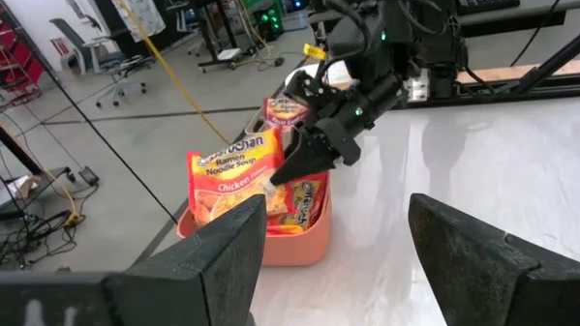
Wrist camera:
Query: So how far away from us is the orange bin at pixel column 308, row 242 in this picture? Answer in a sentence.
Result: The camera is separated from the orange bin at pixel column 308, row 242 by 0.377 m.
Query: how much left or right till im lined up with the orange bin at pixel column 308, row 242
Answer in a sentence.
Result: To be in line with the orange bin at pixel column 308, row 242, the fingertips should slide 0.015 m left.
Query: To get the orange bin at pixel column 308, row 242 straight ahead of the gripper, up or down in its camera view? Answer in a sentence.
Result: As shown by the wrist cam, the gripper reaches the orange bin at pixel column 308, row 242 in aim by moving down.
